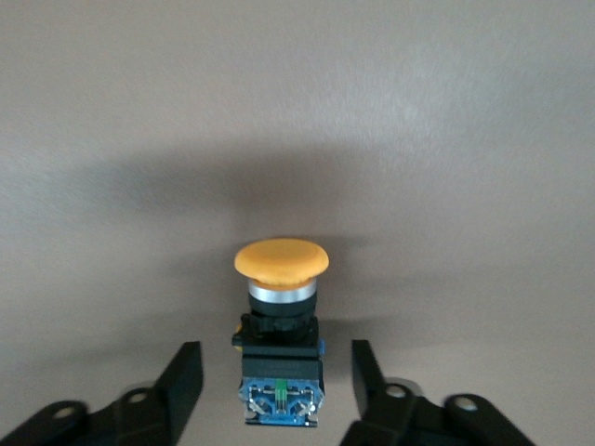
Q1. Under 10 millimetres from my fingertips to the tiny orange-capped push button at (280, 330)?
A1. No

